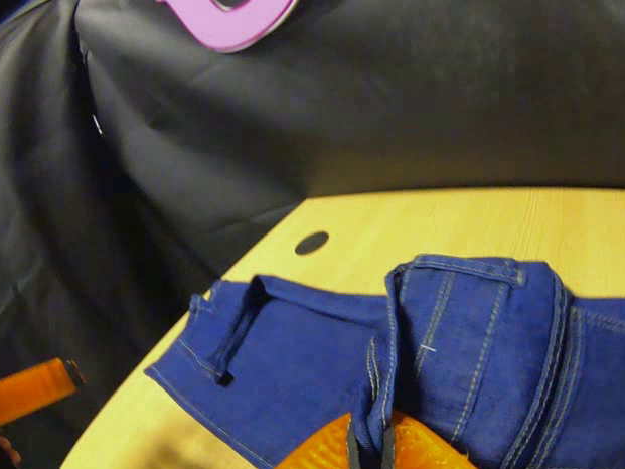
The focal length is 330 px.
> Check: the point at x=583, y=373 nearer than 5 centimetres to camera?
no
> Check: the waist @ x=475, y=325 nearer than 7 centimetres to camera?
no
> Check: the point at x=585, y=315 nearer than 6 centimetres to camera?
no
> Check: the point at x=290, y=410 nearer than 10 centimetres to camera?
no
